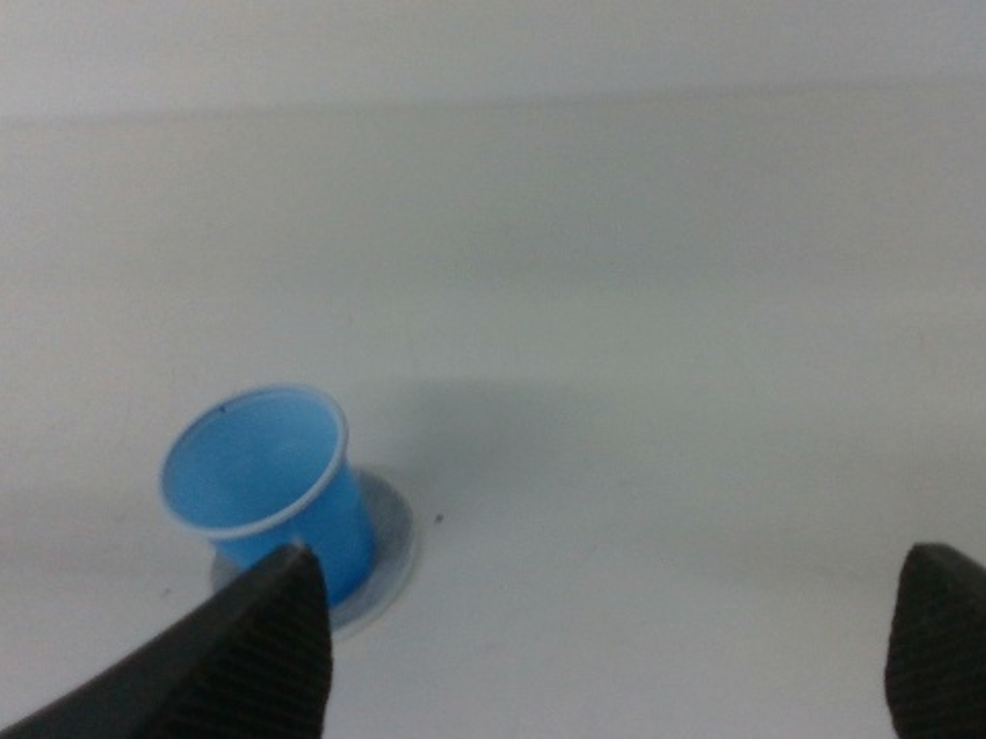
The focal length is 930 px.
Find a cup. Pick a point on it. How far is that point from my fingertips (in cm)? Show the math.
Where the fingertips would meet: pixel (604, 624), depth ≈ 11.9 cm
Cup: pixel (266, 477), depth ≈ 37.7 cm
Forward = object depth - fingertip depth = 37.7 - 11.9 = 25.8 cm
Right of the fingertips ≈ -12.1 cm
Down from the fingertips ≈ 1.0 cm
Total distance = √(forward² + right² + down²) = √(25.8² + (-12.1)² + 1.0²) = 28.5 cm
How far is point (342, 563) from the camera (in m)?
0.364
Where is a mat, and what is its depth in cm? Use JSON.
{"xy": [393, 545], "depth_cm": 39.7}
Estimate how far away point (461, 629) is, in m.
0.365
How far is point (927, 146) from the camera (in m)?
0.536
